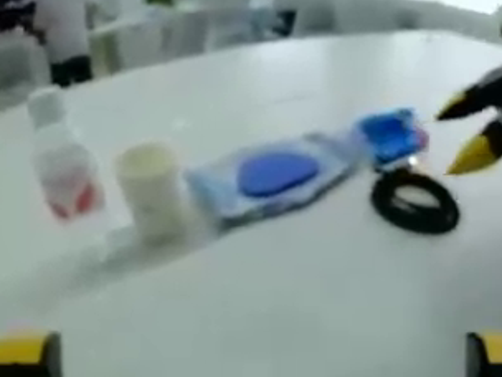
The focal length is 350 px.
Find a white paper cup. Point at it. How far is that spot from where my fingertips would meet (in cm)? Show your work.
Where the fingertips would meet: pixel (251, 328), depth ~ 12.4 cm
White paper cup: pixel (147, 167), depth ~ 32.5 cm
Ahead = object depth - fingertip depth = 32.5 - 12.4 = 20.1 cm
Right of the fingertips ~ -10.4 cm
Down from the fingertips ~ -7.4 cm
Distance = sqrt(ahead**2 + right**2 + down**2) = sqrt(20.1**2 + (-10.4)**2 + (-7.4)**2) = 23.8 cm
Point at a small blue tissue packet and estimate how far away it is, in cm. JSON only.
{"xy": [261, 182], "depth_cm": 42.0}
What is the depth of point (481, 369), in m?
0.076
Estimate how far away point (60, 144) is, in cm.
26.6
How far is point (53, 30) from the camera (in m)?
2.116
